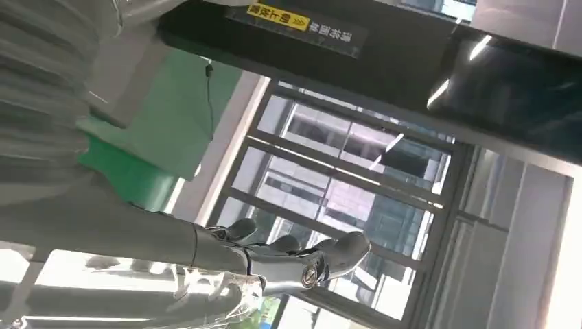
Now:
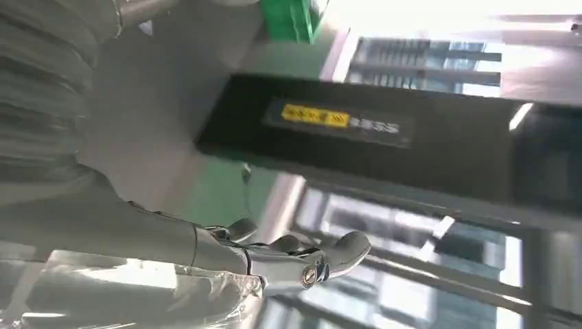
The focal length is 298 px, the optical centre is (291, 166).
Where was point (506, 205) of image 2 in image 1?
[423, 113]
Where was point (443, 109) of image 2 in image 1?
[393, 24]
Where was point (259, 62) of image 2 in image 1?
out of view
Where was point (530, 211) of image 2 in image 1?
[438, 119]
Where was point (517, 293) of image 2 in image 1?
[437, 199]
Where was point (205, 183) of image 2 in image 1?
[169, 74]
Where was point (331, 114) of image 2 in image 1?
[294, 16]
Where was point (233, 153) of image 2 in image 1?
[197, 46]
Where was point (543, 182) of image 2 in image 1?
[454, 97]
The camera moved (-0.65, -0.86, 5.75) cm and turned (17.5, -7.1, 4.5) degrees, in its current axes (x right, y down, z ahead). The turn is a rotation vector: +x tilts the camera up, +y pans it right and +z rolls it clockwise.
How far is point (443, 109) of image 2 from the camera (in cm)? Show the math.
In image 1: (393, 24)
Lens distortion: small
With the camera's turn undone = (393, 24) rotated by (-17.5, 7.1, -4.5) degrees = (417, 112)
Shift in x = 417 − 443 = -26 px
Pixels from centre = 417 − 291 = 126 px
Depth = (focal length × move right − pixels from centre × move ahead) ÷ shift = (298 × (-0.65) − 126 × 5.75) ÷ (-26) = (-193.7 − 724.5) ÷ (-26) = -918.2 ÷ (-26) = 35.3 cm
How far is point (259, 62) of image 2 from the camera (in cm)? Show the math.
In image 1: out of view, so can't triangulate
Depth ≈ 55.8 cm
